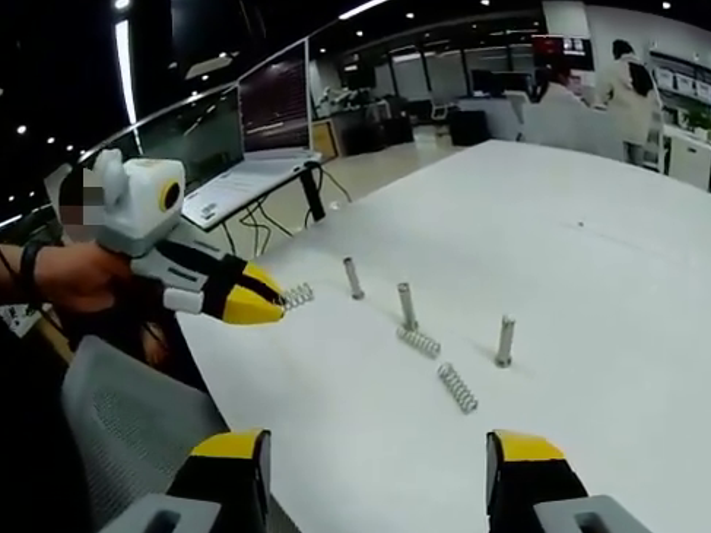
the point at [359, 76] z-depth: 505.4 centimetres
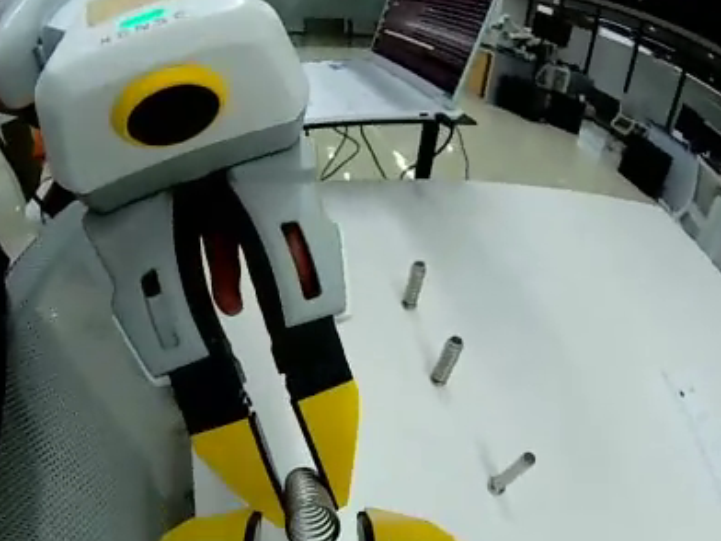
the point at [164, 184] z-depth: 11.3 centimetres
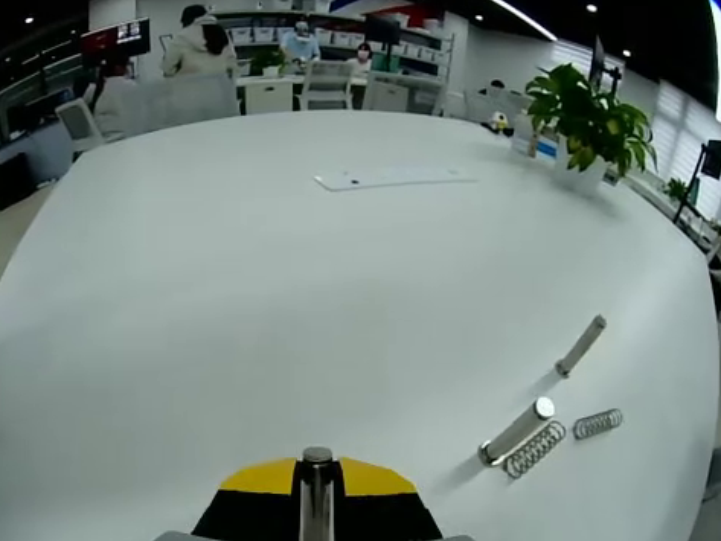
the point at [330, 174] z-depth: 46.2 centimetres
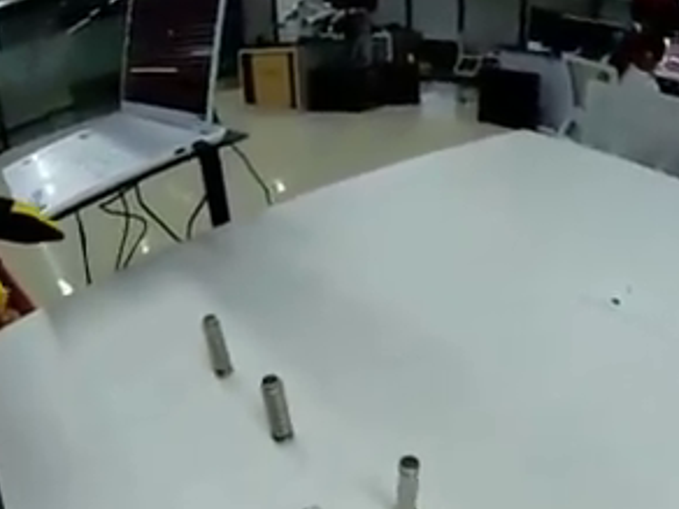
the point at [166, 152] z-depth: 54.6 centimetres
